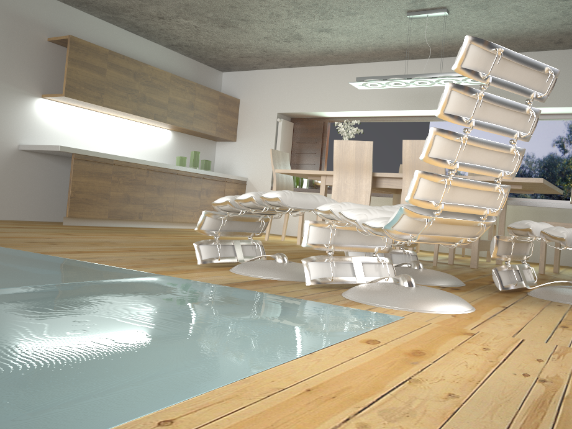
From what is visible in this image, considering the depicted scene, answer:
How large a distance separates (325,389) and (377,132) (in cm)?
696

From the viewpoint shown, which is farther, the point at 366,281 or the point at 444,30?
the point at 444,30

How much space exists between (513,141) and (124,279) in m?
1.63

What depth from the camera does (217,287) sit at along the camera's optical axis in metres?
2.24

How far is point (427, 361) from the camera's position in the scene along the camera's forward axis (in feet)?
4.37

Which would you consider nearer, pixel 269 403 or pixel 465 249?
pixel 269 403

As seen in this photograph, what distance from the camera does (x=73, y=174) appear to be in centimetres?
568

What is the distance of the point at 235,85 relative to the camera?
8513mm

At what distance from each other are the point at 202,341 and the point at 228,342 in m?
0.06

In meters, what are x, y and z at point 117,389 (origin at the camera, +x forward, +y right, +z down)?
(0.96, -0.29, 0.30)

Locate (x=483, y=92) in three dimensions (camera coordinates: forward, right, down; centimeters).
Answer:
(189, 69, -43)

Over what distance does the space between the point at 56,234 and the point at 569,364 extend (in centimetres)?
386

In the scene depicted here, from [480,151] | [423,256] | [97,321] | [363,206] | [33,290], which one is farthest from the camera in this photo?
[423,256]

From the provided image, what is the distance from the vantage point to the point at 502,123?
203cm

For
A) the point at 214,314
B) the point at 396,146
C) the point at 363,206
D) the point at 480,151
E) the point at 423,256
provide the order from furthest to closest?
the point at 396,146
the point at 423,256
the point at 363,206
the point at 480,151
the point at 214,314

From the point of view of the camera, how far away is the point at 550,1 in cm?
491

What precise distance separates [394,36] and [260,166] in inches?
113

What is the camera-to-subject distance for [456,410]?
3.25ft

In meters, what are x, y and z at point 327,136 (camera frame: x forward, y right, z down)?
(8.13, 0.62, -1.15)

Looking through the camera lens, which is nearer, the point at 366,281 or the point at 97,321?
the point at 97,321

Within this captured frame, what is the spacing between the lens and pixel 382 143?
303 inches

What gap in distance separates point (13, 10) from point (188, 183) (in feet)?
9.06

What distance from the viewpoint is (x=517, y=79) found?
77.4 inches
